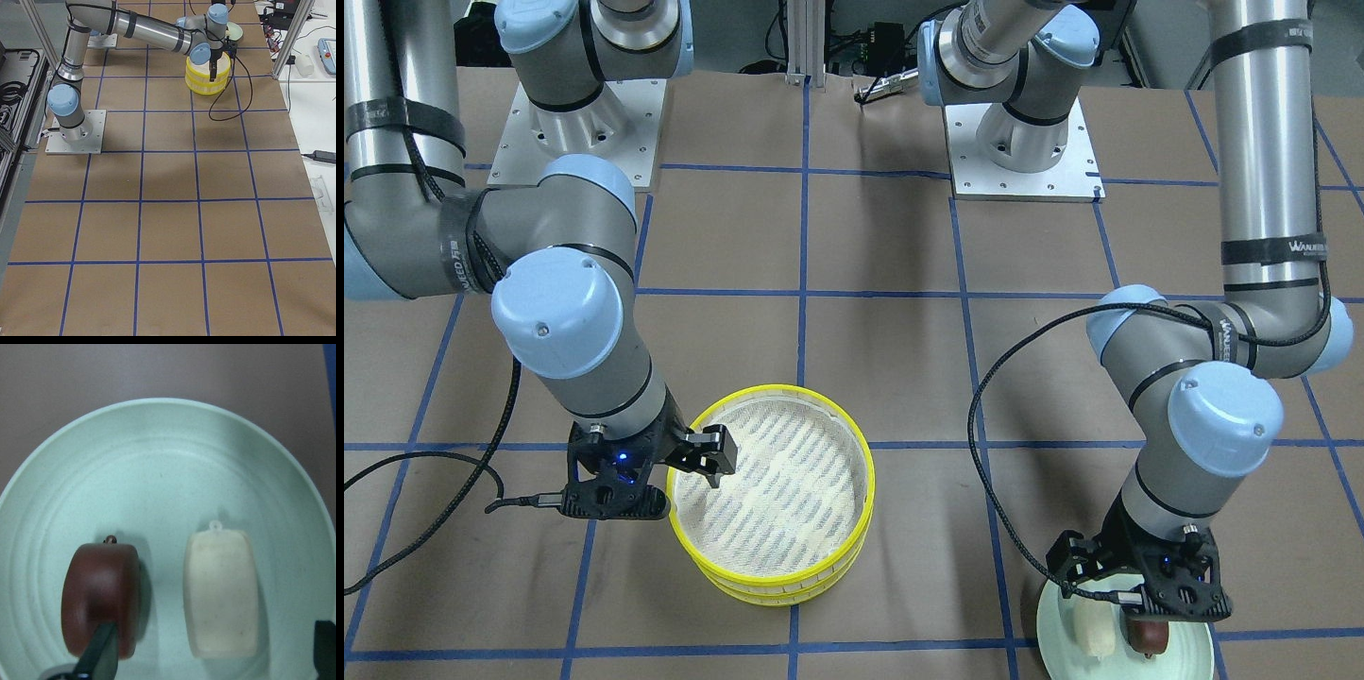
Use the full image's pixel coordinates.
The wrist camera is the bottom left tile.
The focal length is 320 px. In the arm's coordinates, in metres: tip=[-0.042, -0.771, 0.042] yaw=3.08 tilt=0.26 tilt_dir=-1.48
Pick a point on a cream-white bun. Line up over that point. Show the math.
Cream-white bun: pixel (221, 592)
Where the gripper would land: (213, 629)
Error right in the picture ≈ 0.004 m
Error up in the picture ≈ 0.018 m
Picture right, in the arm's axes = (cos(yaw), sin(yaw)) = (cos(3.08), sin(3.08)) = (-0.998, 0.062)
Picture up, in the arm's axes = (-sin(yaw), cos(yaw)) = (-0.062, -0.998)
Move = error right × picture right + error up × picture up = 0.004 × (-0.998, 0.062) + 0.018 × (-0.062, -0.998) = (-0.005, -0.018) m
New position = tip + move = (-0.042, -0.771) + (-0.005, -0.018) = (-0.047, -0.789) m
Length of the move = √((-0.005)² + (-0.018)²) = 0.019 m
Already lined up (within 0.02 m)? 0.019 < 0.02, so yes
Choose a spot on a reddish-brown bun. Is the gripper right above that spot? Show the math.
Reddish-brown bun: pixel (103, 597)
Where the gripper would land: (213, 629)
Error right in the picture ≈ -0.055 m
Error up in the picture ≈ 0.016 m
Picture right, in the arm's axes = (cos(yaw), sin(yaw)) = (cos(3.08), sin(3.08)) = (-0.998, 0.062)
Picture up, in the arm's axes = (-sin(yaw), cos(yaw)) = (-0.062, -0.998)
Move = error right × picture right + error up × picture up = -0.055 × (-0.998, 0.062) + 0.016 × (-0.062, -0.998) = (0.054, -0.019) m
New position = tip + move = (-0.042, -0.771) + (0.054, -0.019) = (0.012, -0.790) m
Length of the move = √(0.054² + (-0.019)²) = 0.057 m
Lined up (within 0.02 m)? 0.057 ≥ 0.02, so no
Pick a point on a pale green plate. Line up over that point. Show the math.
Pale green plate: pixel (159, 463)
Where the gripper would land: (213, 629)
Error right in the picture ≈ -0.032 m
Error up in the picture ≈ 0.095 m
Picture right, in the arm's axes = (cos(yaw), sin(yaw)) = (cos(3.08), sin(3.08)) = (-0.998, 0.062)
Picture up, in the arm's axes = (-sin(yaw), cos(yaw)) = (-0.062, -0.998)
Move = error right × picture right + error up × picture up = -0.032 × (-0.998, 0.062) + 0.095 × (-0.062, -0.998) = (0.026, -0.097) m
New position = tip + move = (-0.042, -0.771) + (0.026, -0.097) = (-0.016, -0.868) m
Length of the move = √(0.026² + (-0.097)²) = 0.100 m
Already lined up (within 0.02 m)? 0.100 ≥ 0.02, so no
